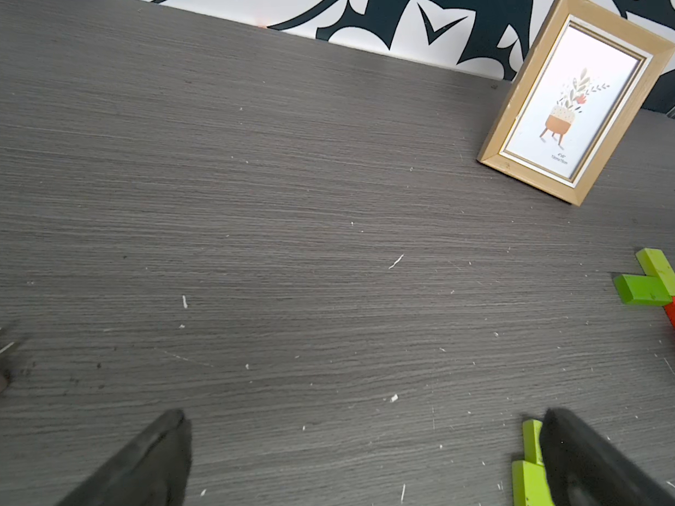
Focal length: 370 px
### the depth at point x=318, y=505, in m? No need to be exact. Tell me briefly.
The range from the camera to point x=318, y=505 is 0.25 m.

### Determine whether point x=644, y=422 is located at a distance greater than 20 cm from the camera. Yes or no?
Yes.

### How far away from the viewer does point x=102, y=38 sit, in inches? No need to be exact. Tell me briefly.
Looking through the camera, point x=102, y=38 is about 16 in away.

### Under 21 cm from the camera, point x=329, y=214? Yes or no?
No.

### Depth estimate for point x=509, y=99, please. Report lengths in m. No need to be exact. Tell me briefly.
The depth of point x=509, y=99 is 0.41 m.

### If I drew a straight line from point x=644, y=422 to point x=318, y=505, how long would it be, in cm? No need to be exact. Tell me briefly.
The 3D distance between point x=644, y=422 and point x=318, y=505 comes to 30 cm.

